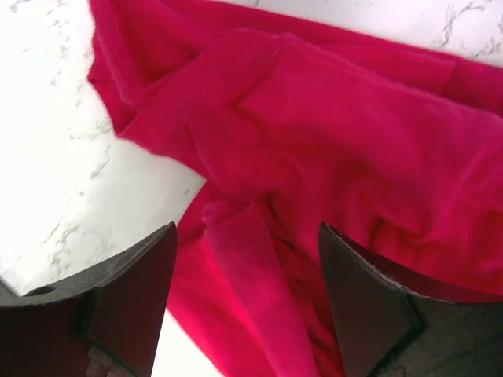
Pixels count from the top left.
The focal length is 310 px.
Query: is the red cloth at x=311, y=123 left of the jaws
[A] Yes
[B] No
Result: B
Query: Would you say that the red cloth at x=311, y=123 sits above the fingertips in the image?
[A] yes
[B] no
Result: A
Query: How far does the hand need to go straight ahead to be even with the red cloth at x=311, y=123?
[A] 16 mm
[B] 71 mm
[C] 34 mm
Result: C
